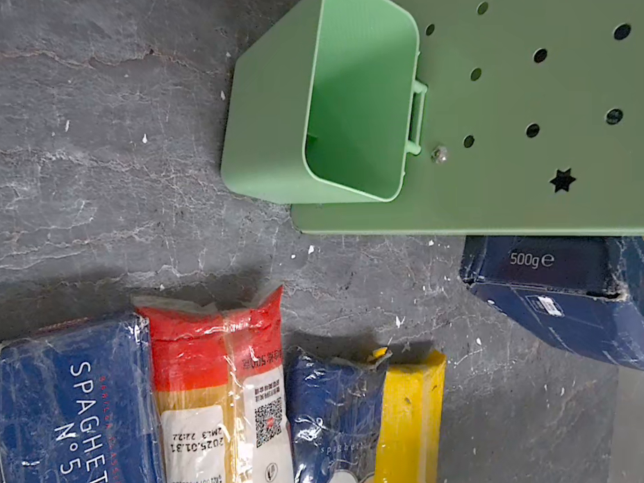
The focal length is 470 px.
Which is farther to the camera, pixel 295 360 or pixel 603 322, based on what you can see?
pixel 295 360

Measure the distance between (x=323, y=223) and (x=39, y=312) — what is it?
6.52 inches

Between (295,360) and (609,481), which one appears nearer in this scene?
(295,360)

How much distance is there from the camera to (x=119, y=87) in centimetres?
25.2

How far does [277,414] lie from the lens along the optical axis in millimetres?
285

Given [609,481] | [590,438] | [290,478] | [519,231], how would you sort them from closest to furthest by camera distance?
1. [519,231]
2. [290,478]
3. [590,438]
4. [609,481]

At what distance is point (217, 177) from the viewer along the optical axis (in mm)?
290

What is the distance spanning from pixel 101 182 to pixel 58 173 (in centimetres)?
2.1

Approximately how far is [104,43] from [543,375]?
0.555 m

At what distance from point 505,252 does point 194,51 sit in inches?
8.03

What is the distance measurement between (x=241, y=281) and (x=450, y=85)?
6.45 inches

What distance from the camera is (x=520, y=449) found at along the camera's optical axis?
0.536 meters

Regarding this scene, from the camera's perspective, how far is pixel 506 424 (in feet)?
1.695

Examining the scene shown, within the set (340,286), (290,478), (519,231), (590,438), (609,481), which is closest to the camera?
(519,231)

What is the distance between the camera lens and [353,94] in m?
0.274

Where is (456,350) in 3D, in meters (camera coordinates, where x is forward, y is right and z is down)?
(0.456, 0.129, 0.100)

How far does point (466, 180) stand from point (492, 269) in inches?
1.62

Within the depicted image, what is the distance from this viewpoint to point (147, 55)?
0.262 meters

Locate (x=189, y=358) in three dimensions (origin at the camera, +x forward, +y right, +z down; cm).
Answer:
(25.0, -7.3, 6.0)

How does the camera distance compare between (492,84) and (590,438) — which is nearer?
(492,84)

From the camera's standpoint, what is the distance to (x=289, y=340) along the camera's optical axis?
0.327 meters

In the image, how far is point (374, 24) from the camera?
0.243 m

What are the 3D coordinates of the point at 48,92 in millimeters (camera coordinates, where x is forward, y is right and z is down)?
(231, -137, -69)
